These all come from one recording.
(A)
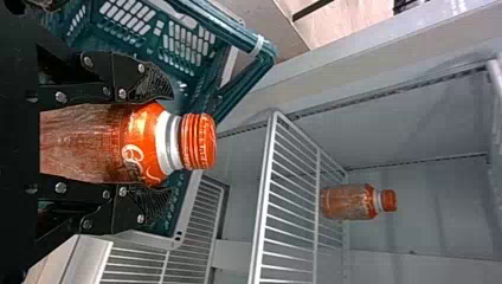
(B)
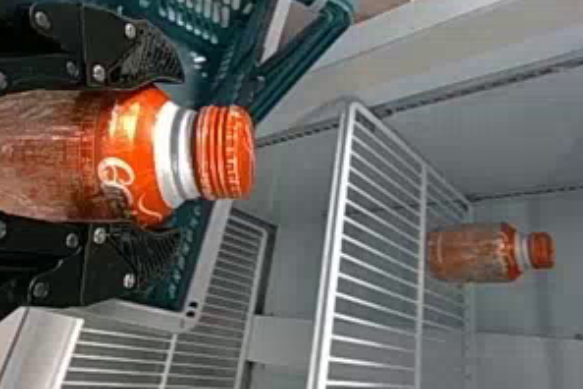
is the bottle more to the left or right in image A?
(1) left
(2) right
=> (2)
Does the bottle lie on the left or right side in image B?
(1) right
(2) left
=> (1)
